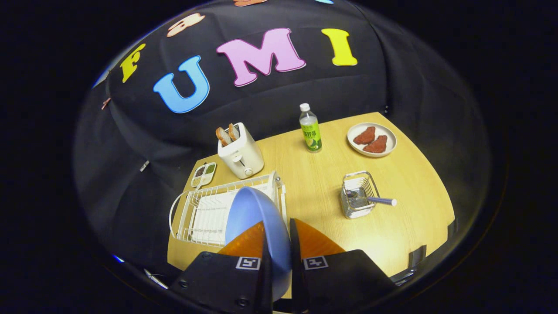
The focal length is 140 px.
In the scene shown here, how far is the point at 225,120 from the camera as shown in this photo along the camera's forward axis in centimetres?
67.3

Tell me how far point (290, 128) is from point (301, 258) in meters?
0.760

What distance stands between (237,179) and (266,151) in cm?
19.5

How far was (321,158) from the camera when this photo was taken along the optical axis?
0.520 meters

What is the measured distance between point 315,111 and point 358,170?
45.3cm

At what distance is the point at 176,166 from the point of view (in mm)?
840

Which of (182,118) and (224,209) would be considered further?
(182,118)

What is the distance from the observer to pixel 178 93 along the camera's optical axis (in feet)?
1.582

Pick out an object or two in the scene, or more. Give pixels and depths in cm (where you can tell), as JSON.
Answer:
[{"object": "spoon", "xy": [379, 200], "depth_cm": 23.3}, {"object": "wire basket", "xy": [358, 194]}, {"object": "green bottle", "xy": [310, 128], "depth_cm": 46.2}, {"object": "white dish rack", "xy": [205, 213], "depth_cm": 46.0}, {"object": "toaster", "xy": [240, 152], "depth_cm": 47.5}, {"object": "wooden worktop", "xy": [392, 226], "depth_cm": 25.6}]

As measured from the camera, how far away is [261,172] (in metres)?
0.561

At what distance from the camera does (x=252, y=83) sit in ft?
1.794

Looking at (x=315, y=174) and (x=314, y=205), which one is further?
(x=315, y=174)

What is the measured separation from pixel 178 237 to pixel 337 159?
66.9 centimetres

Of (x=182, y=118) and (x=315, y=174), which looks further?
(x=182, y=118)

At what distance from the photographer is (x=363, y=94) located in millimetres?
655

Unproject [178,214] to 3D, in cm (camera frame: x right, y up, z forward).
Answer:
(-51.5, -28.7, 51.0)

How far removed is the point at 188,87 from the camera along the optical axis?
479 mm

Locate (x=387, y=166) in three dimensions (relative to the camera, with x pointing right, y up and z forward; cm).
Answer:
(35.7, -1.3, 39.6)
